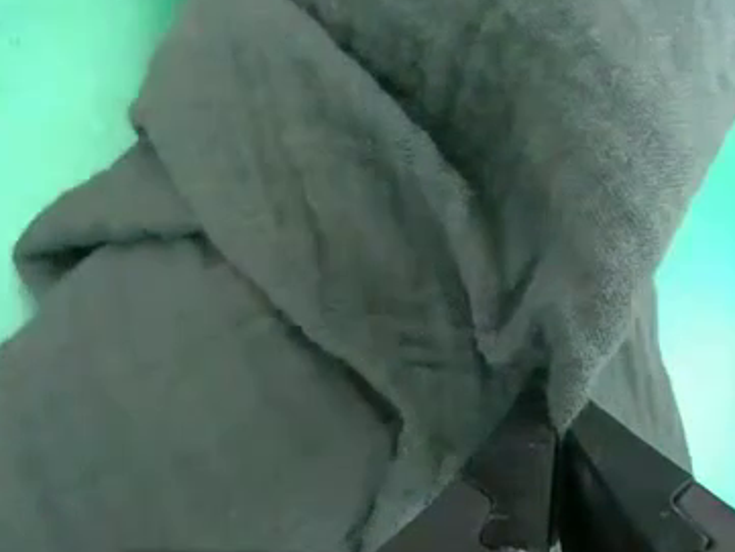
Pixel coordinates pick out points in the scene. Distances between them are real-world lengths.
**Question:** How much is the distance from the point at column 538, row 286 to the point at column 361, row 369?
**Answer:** 4.1 cm

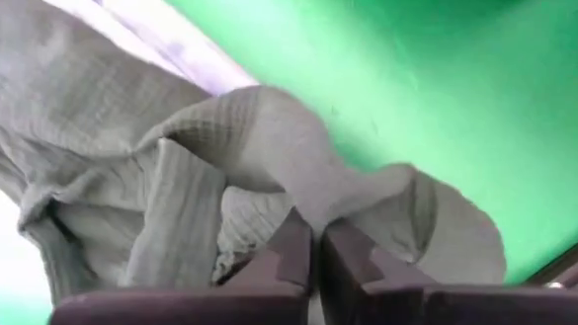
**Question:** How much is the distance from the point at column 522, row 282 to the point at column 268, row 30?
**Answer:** 30.3 cm

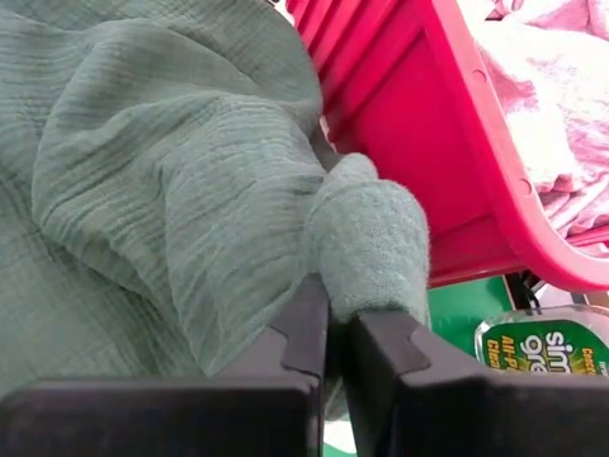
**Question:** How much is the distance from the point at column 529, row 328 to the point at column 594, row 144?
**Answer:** 21.7 cm

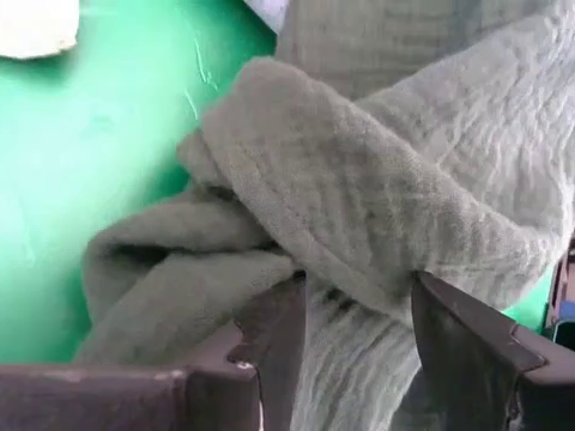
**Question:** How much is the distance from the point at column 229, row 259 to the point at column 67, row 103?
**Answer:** 7.3 cm

